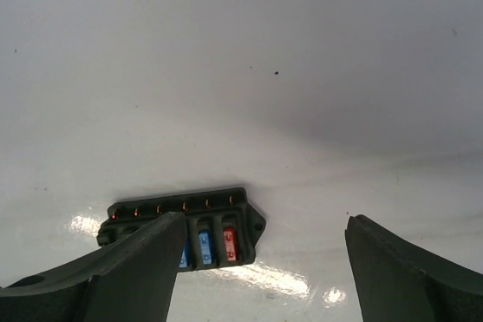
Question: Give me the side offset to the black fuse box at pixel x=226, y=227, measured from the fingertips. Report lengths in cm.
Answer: It comes to 2.1 cm left.

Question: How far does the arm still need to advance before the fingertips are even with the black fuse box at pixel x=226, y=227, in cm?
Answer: 2.7 cm more.

